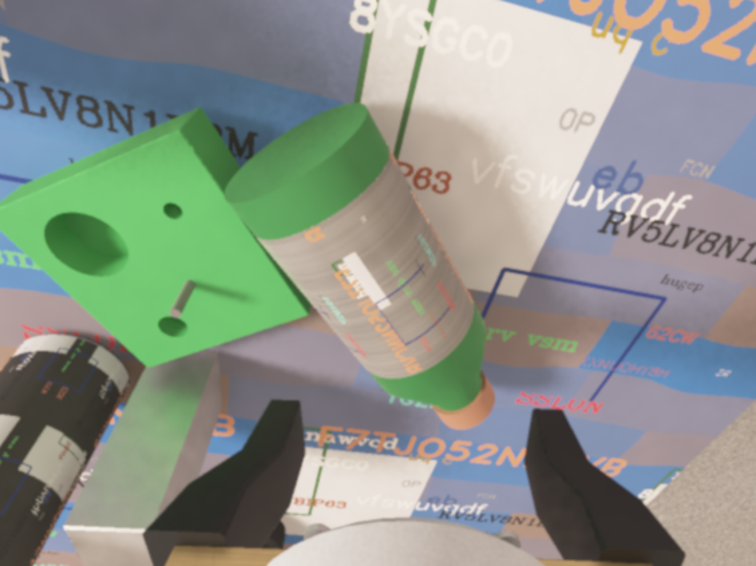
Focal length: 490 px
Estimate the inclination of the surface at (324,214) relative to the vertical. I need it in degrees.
78
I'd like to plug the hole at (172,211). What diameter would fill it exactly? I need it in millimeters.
7
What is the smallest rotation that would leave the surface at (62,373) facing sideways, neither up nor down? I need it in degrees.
0
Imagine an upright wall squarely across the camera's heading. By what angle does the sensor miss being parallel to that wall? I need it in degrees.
52
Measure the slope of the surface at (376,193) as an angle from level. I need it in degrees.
50
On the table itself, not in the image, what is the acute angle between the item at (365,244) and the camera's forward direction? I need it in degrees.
30
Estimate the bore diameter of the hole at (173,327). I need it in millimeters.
12
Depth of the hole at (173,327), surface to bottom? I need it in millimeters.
10
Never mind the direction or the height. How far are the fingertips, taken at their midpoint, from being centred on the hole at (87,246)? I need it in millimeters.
122
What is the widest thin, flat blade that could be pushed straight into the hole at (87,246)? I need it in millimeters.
29
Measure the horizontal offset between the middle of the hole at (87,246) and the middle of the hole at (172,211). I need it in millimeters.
39
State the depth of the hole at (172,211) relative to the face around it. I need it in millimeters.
8
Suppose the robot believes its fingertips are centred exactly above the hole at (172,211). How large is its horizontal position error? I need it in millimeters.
91
